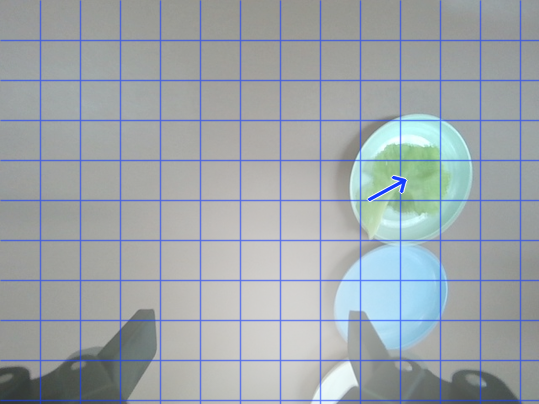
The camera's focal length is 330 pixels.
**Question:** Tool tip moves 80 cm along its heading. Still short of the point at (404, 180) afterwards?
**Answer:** nope

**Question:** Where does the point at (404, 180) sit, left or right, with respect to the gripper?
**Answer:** right

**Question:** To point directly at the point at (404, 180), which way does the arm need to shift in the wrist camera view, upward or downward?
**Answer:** up

